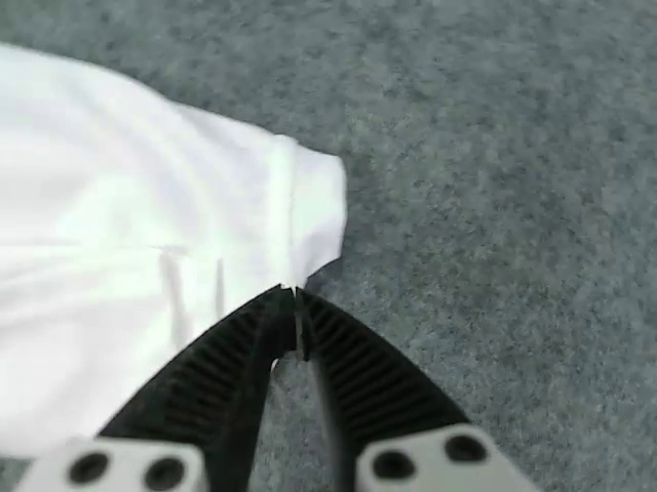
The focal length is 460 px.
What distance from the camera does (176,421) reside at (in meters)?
0.084

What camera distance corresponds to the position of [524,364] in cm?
22.6

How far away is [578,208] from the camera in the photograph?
0.229 metres

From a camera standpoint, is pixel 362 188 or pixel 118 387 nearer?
pixel 118 387

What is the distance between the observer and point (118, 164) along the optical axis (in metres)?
0.172

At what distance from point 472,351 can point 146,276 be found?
149mm

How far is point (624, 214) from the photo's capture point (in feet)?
0.773

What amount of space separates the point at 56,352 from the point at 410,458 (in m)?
0.143

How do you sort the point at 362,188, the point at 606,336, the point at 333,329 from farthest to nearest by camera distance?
the point at 606,336, the point at 362,188, the point at 333,329

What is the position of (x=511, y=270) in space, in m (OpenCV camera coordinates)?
(0.090, 0.014, 0.222)

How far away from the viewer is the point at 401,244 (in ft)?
0.685

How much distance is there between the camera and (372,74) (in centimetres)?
20.0

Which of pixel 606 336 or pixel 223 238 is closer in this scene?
pixel 223 238

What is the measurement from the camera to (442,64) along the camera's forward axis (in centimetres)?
20.7

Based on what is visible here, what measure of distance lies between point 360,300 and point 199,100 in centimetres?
10.7

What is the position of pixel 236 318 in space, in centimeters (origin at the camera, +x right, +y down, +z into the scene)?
(-2.2, 2.0, 11.8)

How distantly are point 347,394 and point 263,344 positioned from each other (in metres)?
0.027

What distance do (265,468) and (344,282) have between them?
0.087 meters

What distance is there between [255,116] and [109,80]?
2.18 inches

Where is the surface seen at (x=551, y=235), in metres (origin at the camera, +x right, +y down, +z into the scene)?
(0.111, -0.002, 0.227)

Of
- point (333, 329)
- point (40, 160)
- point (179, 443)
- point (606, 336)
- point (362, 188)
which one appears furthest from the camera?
point (606, 336)

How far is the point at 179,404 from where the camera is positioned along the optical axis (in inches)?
3.47

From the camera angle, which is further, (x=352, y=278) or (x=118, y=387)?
(x=352, y=278)
